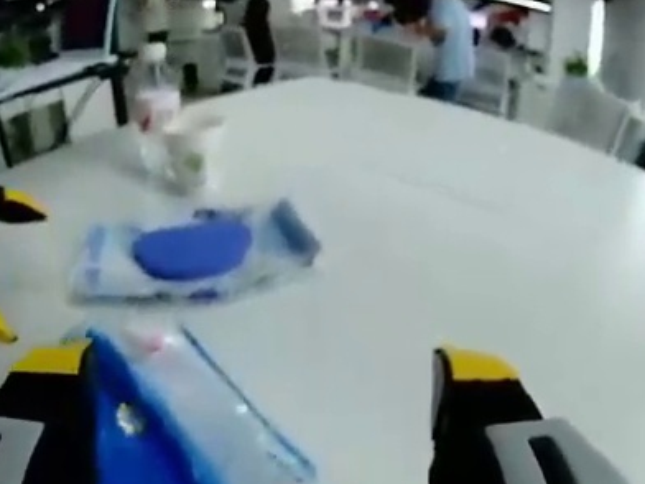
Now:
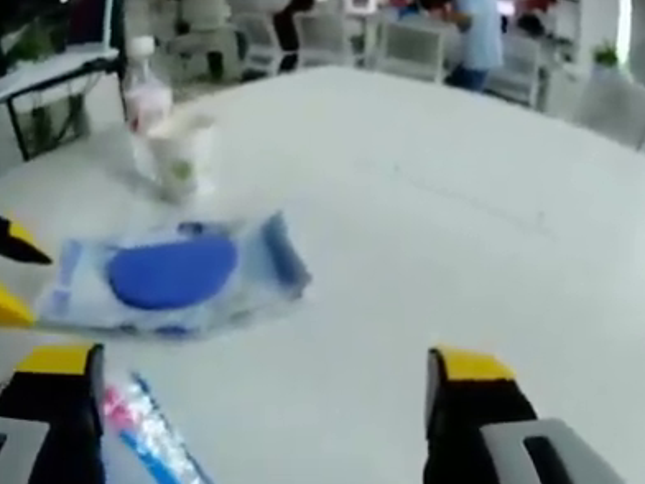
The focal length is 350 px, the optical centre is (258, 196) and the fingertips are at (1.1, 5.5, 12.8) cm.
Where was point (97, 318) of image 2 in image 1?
[129, 289]
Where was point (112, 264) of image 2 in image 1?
[137, 244]
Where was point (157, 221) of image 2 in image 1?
[171, 209]
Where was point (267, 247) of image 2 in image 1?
[278, 226]
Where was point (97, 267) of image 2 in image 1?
[123, 247]
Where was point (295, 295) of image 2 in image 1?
[308, 262]
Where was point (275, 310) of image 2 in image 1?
[293, 275]
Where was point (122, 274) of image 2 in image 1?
[147, 252]
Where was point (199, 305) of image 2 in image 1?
[223, 275]
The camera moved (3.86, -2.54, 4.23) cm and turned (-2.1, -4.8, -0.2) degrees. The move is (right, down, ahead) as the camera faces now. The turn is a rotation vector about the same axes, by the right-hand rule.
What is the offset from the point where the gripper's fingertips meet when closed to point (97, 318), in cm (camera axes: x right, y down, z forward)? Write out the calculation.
In image 1: (129, 289)
Lens distortion: too large to triangulate
Estimated depth ≈ 22.9 cm
Right of the camera ≈ -11.9 cm
Down from the camera ≈ 9.0 cm
From the fingertips = (right, down, depth) - fingertips = (-11.9, 9.0, 22.9) - (1.1, 5.5, 12.8) = (-13.0, 3.5, 10.1) cm
Between the fingers? no
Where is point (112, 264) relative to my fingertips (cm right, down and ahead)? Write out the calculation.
In image 1: (137, 244)
Lens distortion: too large to triangulate
Estimated depth ≈ 27.9 cm
Right of the camera ≈ -12.6 cm
Down from the camera ≈ 5.8 cm
From the fingertips = (right, down, depth) - fingertips = (-12.6, 5.8, 27.9) - (1.1, 5.5, 12.8) = (-13.7, 0.3, 15.1) cm
Between the fingers? no
